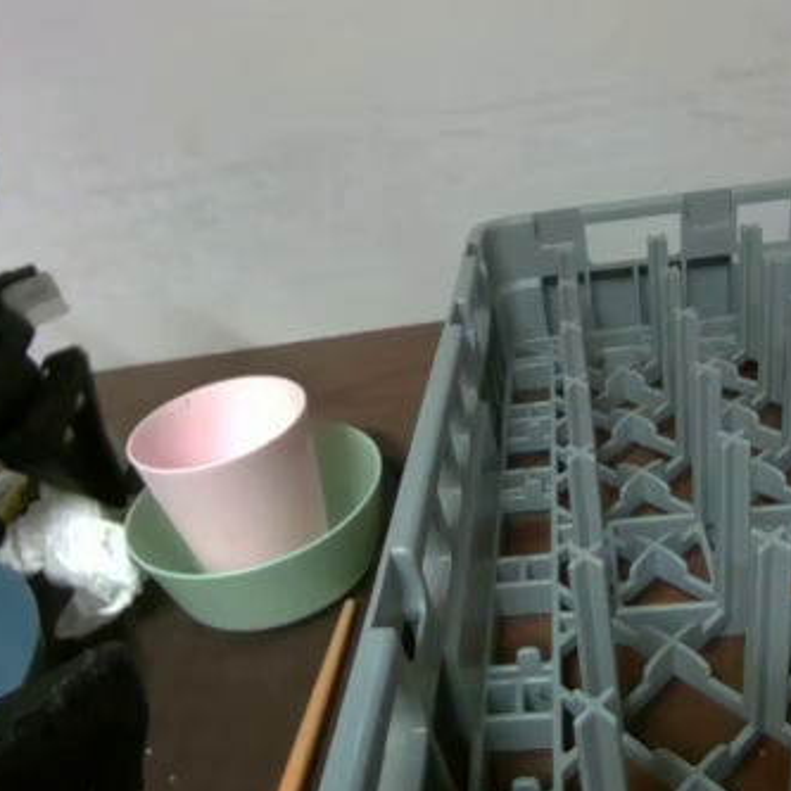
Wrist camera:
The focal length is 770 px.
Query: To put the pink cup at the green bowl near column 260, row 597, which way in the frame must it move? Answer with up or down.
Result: down
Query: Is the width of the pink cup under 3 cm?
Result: no
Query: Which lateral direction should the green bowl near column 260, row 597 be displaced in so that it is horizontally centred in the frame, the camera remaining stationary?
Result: right
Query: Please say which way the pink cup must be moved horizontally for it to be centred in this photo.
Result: right
